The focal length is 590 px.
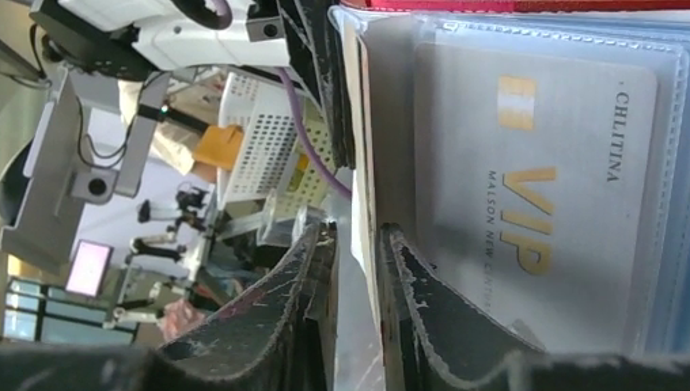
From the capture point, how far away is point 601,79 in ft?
0.366

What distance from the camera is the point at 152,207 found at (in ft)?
11.767

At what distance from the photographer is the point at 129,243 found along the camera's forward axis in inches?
136.34

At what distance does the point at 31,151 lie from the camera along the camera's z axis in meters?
0.594

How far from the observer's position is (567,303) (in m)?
0.133

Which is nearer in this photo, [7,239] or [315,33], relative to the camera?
[315,33]

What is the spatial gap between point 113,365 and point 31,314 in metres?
5.263

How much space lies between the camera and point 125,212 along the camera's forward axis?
361.9 cm

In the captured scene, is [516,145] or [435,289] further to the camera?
[516,145]

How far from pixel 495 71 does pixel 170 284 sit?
3.428 metres

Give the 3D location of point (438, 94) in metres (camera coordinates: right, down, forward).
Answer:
(0.022, -0.024, 0.139)

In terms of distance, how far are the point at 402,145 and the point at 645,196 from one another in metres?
0.059

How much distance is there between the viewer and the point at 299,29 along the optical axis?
20.2 centimetres

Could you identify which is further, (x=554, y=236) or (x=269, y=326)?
(x=554, y=236)

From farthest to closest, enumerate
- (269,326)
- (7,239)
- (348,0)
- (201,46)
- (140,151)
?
1. (140,151)
2. (7,239)
3. (201,46)
4. (348,0)
5. (269,326)

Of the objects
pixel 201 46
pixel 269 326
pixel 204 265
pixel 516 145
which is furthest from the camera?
pixel 204 265

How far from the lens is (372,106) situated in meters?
0.146

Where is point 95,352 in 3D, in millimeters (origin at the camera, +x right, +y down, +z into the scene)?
(-14, 9, 35)

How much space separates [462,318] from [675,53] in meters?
0.063

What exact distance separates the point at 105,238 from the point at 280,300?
379.0 cm

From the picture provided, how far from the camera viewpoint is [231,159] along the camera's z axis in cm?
107.8

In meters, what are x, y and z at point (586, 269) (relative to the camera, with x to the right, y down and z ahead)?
(0.053, 0.016, 0.128)

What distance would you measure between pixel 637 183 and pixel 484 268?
1.72 inches
